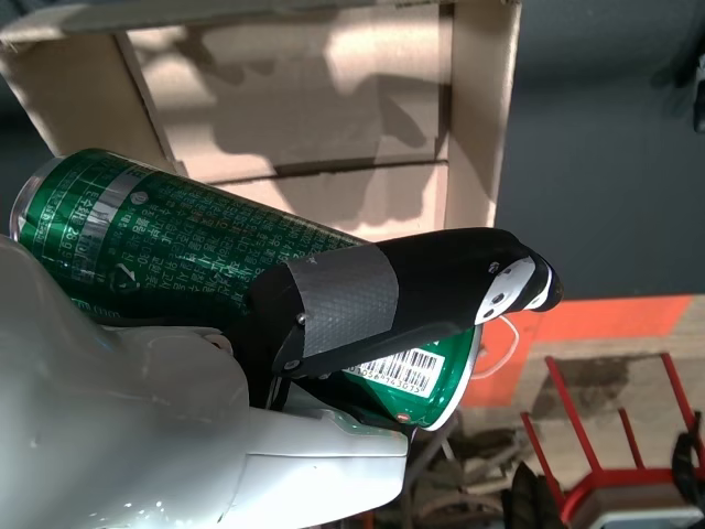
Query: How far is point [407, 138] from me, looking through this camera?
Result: Approximately 29.1 centimetres.
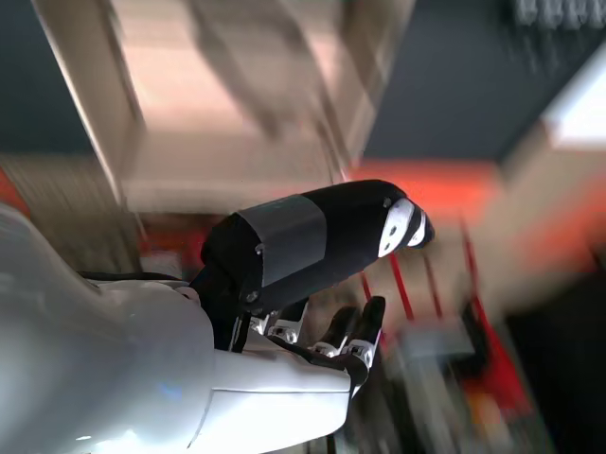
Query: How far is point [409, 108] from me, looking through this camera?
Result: Approximately 38.5 centimetres.
